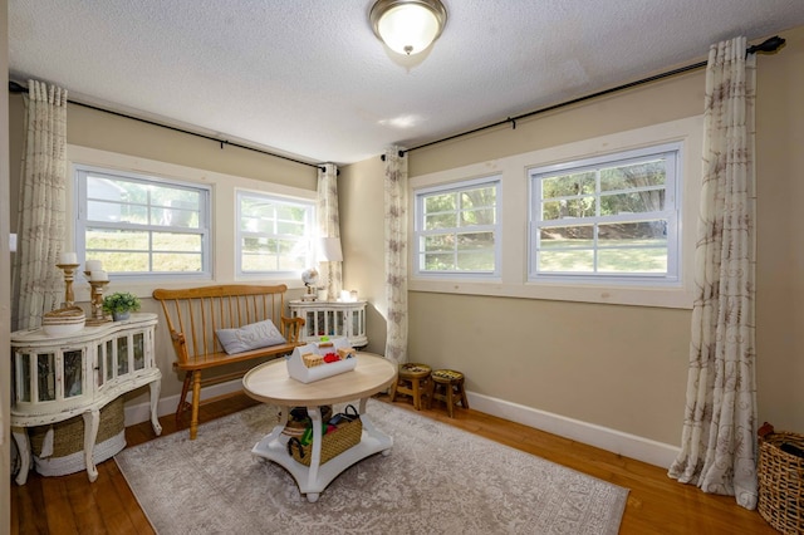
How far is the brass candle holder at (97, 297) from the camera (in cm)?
229.7
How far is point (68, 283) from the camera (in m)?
2.133
